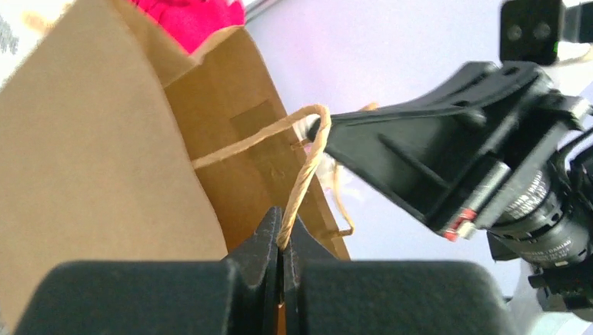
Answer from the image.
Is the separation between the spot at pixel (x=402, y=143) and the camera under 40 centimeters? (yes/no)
yes

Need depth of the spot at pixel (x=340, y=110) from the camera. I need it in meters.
~0.86 meters

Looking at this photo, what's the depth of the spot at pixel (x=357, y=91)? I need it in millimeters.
~831 millimeters

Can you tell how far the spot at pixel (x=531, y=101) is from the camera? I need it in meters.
~0.17 meters

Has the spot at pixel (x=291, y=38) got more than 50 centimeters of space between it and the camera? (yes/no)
yes

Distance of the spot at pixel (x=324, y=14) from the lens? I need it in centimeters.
~85 centimeters

